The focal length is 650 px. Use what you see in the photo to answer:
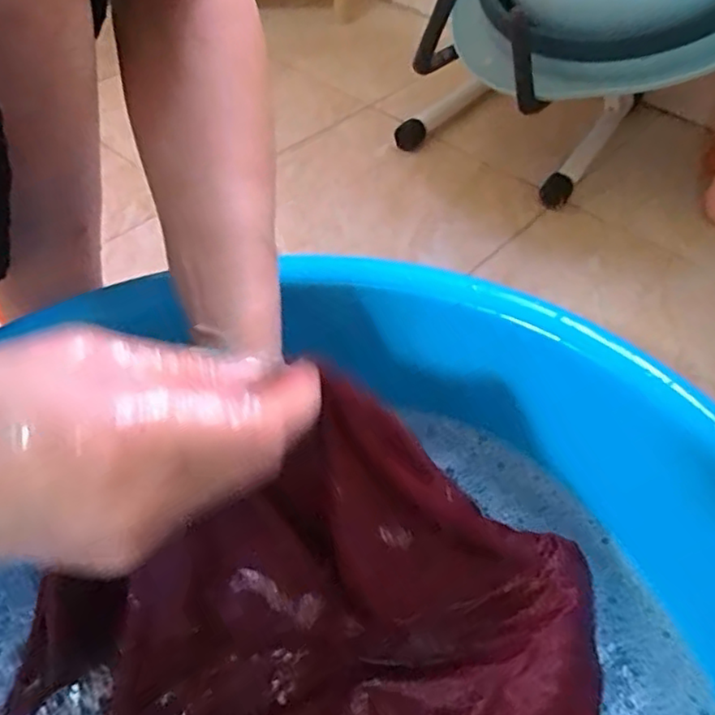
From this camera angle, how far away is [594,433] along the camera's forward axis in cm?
37.6

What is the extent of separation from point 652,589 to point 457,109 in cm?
68.8

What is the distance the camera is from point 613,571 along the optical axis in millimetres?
378

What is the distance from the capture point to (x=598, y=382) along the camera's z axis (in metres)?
0.361

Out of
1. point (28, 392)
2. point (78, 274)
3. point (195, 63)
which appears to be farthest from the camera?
point (78, 274)

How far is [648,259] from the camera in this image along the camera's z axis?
0.663 m

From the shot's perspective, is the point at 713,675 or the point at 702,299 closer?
the point at 713,675

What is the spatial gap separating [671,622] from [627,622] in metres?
0.023

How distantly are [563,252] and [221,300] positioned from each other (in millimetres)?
475

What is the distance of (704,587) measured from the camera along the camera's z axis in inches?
13.16

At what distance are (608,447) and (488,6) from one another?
1.656ft

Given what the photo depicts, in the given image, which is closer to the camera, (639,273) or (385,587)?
(385,587)

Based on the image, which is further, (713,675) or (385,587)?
(713,675)

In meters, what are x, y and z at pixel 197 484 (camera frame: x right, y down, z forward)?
(-0.046, 0.036, 0.198)

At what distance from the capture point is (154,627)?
298 millimetres

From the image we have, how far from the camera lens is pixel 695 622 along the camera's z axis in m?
0.342

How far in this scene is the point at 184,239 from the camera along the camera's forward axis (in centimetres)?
32.4

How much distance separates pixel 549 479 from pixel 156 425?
0.285m

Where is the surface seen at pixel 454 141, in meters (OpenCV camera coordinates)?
(0.129, -0.285, 0.827)

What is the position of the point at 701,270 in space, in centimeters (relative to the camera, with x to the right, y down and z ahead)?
(36.1, -9.2, 65.3)

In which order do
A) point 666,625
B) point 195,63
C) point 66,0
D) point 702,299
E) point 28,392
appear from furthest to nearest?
point 702,299 > point 666,625 > point 195,63 > point 66,0 > point 28,392

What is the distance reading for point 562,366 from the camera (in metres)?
0.375

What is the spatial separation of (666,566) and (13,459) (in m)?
0.325
